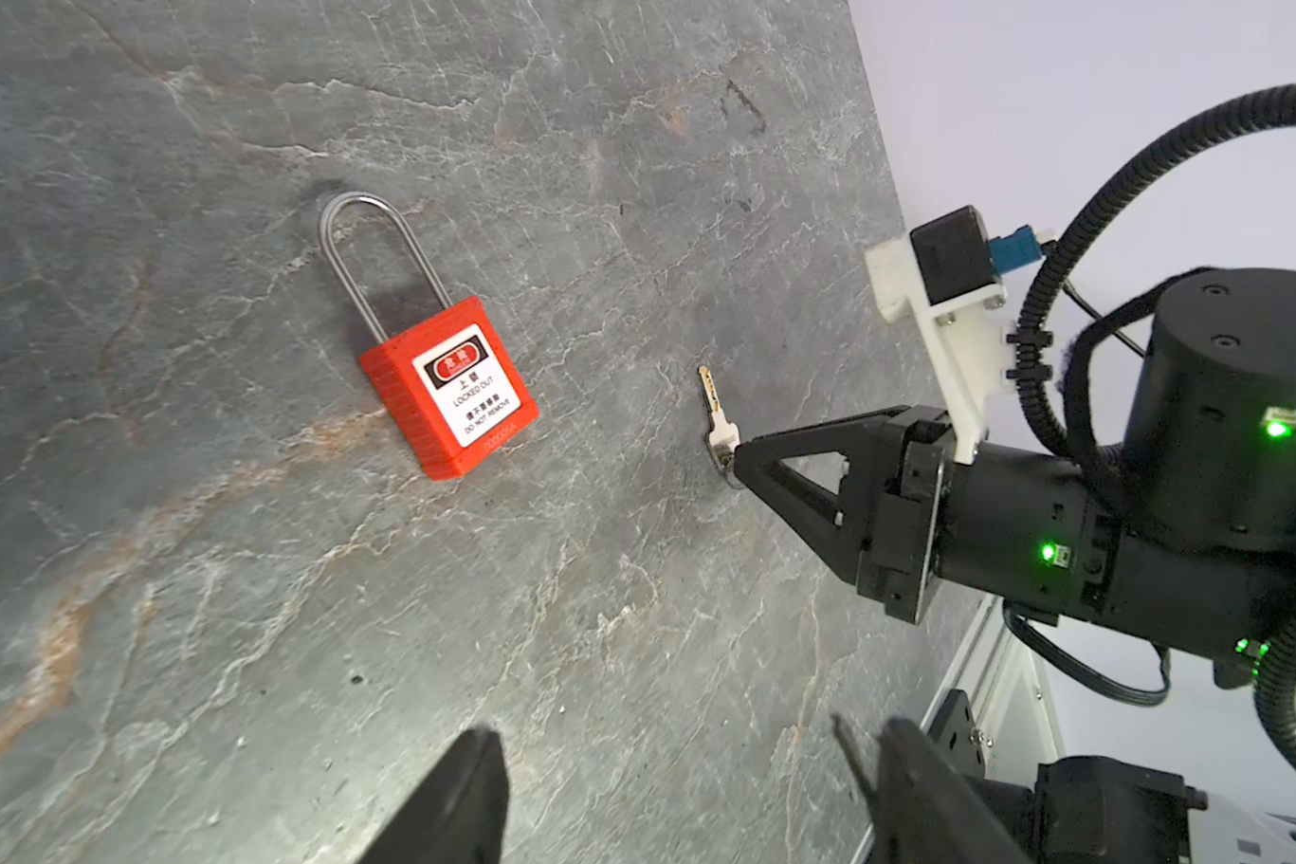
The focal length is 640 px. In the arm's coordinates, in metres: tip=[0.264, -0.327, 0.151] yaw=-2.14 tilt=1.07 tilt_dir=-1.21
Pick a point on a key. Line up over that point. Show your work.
Key: pixel (724, 435)
Spot straight below the gripper: (316, 701)
Offset right in the image ≈ 0.182 m
Offset up in the image ≈ 0.106 m
Image right, in the arm's axes = (cos(yaw), sin(yaw)) = (cos(-2.14), sin(-2.14)) = (-0.539, -0.842)
Image up, in the arm's axes = (-sin(yaw), cos(yaw)) = (0.842, -0.539)
Move = offset right * image right + offset up * image up = 0.182 * (-0.539, -0.842) + 0.106 * (0.842, -0.539) = (-0.009, -0.210) m
Target = tip + move = (0.264, -0.327) + (-0.009, -0.210) = (0.255, -0.537) m
Length of the move = sqrt((-0.009)^2 + (-0.210)^2) = 0.210 m
Lined up before moving (within 0.02 m)? 0.210 >= 0.02, so no
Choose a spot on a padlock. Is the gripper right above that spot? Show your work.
Padlock: pixel (447, 379)
Spot straight below the gripper: (316, 701)
Offset right in the image ≈ 0.017 m
Offset up in the image ≈ 0.090 m
Image right, in the arm's axes = (cos(yaw), sin(yaw)) = (cos(-2.14), sin(-2.14)) = (-0.539, -0.842)
Image up, in the arm's axes = (-sin(yaw), cos(yaw)) = (0.842, -0.539)
Move = offset right * image right + offset up * image up = 0.017 * (-0.539, -0.842) + 0.090 * (0.842, -0.539) = (0.067, -0.063) m
Target = tip + move = (0.264, -0.327) + (0.067, -0.063) = (0.331, -0.390) m
Length of the move = sqrt(0.067^2 + (-0.063)^2) = 0.092 m
Lined up (within 0.02 m)? 0.092 >= 0.02, so no
